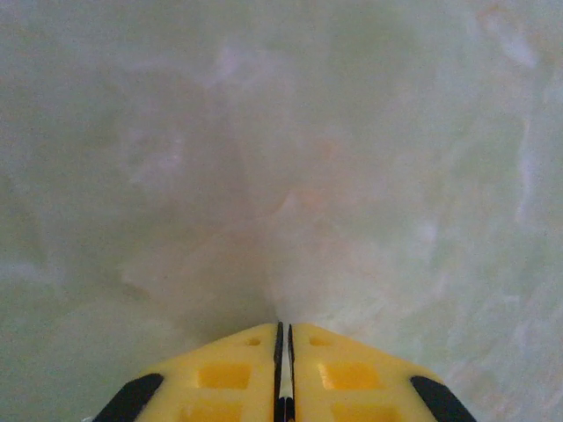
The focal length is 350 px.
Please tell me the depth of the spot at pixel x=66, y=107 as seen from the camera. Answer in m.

0.061 metres.

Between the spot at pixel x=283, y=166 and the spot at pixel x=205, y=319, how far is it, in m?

0.042 metres.

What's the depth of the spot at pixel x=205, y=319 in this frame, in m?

0.083 metres.

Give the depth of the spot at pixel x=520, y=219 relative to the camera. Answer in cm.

14.1 centimetres.

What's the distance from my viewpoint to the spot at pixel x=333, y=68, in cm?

8.4 centimetres.

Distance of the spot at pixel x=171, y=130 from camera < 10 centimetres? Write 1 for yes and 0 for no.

1

